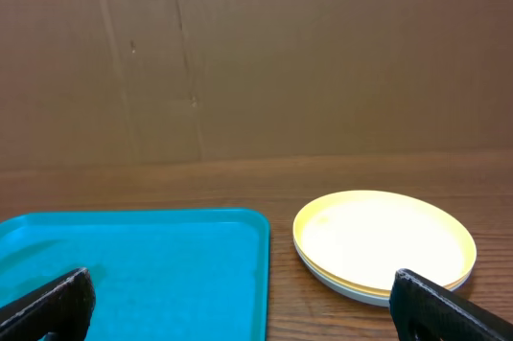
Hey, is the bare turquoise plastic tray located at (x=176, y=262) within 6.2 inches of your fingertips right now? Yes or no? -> No.
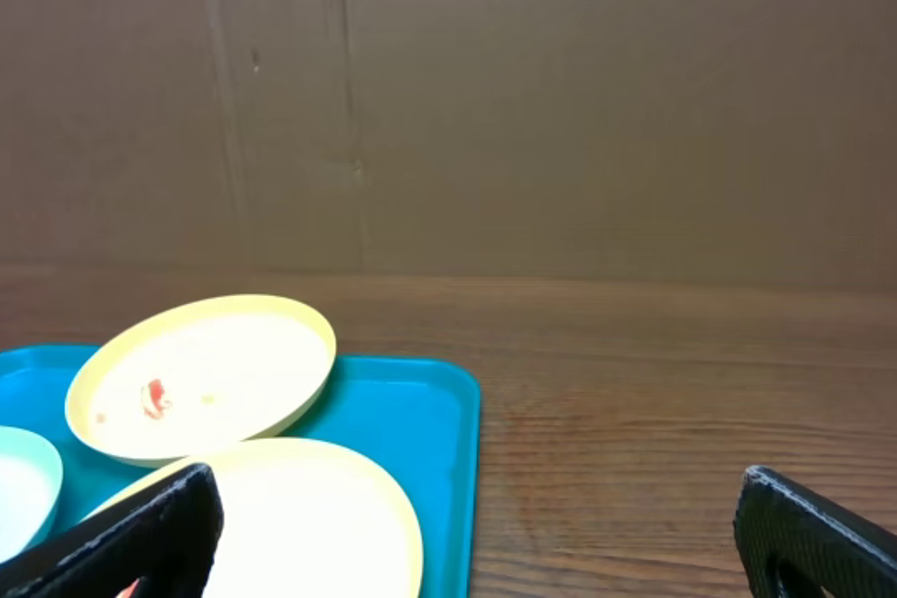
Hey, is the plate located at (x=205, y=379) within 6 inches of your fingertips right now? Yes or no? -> No.
